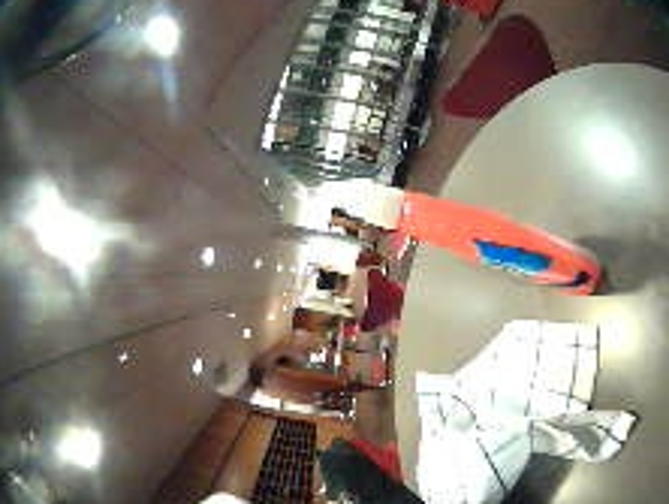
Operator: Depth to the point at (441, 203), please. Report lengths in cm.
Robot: 16.0 centimeters
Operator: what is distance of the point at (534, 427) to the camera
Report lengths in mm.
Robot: 119 millimeters
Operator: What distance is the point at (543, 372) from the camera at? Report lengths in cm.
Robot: 17.1 centimeters
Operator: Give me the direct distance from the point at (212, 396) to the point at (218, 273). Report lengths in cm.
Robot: 234.7 centimeters
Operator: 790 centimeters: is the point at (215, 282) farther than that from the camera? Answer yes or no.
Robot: No
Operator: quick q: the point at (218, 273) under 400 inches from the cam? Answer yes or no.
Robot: Yes
